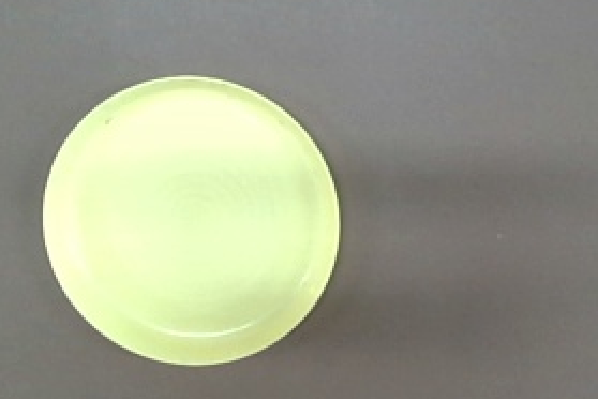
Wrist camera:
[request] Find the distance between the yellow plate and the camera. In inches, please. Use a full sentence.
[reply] Looking through the camera, the yellow plate is about 20.9 inches away.
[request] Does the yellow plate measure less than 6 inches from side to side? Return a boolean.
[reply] False
